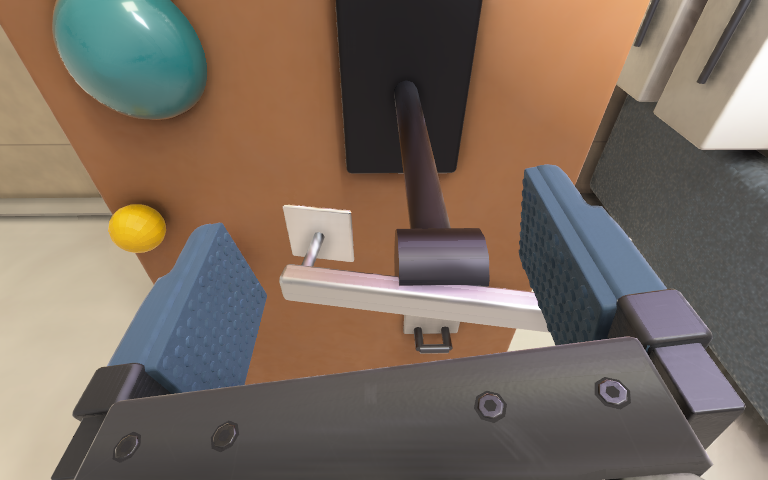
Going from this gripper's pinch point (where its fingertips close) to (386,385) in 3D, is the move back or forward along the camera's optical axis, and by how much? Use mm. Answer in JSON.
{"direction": "back", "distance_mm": 67}

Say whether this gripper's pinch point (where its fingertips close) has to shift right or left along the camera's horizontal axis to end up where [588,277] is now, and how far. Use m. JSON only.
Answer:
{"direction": "right", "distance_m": 0.045}

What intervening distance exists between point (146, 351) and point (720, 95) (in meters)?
0.976

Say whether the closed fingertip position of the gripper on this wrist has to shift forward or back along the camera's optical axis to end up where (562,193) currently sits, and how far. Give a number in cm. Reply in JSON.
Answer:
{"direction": "back", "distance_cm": 3.1}

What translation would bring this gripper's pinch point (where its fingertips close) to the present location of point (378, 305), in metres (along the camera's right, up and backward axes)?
(-0.001, -0.030, -0.043)

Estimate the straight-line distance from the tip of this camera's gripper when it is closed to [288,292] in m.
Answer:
0.067

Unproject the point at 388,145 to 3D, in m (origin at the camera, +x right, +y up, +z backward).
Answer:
(0.005, 0.096, -0.392)

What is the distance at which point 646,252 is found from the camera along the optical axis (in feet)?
3.527

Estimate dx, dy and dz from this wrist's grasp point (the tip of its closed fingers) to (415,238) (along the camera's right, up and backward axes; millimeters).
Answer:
(16, 1, -44)

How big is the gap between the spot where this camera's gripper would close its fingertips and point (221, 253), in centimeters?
5.0

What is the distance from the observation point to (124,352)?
9.0 cm

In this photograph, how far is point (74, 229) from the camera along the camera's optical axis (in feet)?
4.185

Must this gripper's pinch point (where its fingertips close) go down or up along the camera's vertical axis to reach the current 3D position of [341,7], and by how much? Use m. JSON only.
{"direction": "up", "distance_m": 0.187}

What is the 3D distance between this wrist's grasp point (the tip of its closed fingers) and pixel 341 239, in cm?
7.7

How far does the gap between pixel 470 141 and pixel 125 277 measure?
44.26 inches

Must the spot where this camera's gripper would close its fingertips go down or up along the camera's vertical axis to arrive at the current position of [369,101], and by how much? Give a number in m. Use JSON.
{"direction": "up", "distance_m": 0.130}

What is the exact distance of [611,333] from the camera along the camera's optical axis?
79 millimetres

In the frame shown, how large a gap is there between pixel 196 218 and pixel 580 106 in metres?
0.446

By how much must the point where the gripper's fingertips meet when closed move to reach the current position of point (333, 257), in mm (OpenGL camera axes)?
(-26, -10, -84)

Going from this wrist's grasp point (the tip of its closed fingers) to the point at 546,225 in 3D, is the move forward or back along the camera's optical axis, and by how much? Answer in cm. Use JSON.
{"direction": "back", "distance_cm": 3.0}
